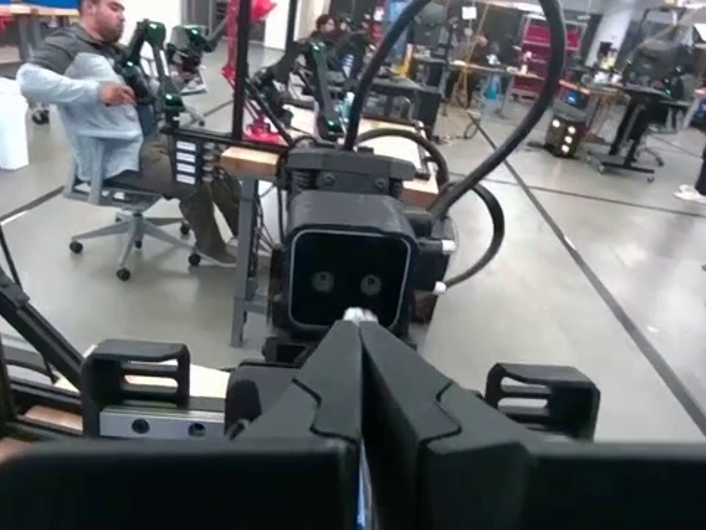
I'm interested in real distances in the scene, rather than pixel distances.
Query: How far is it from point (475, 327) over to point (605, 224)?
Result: 236 centimeters
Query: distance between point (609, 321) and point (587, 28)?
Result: 446 centimeters
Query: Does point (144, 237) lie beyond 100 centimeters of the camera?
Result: Yes
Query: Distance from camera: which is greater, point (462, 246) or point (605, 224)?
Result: Point (605, 224)
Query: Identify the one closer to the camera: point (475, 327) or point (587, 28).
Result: Point (475, 327)
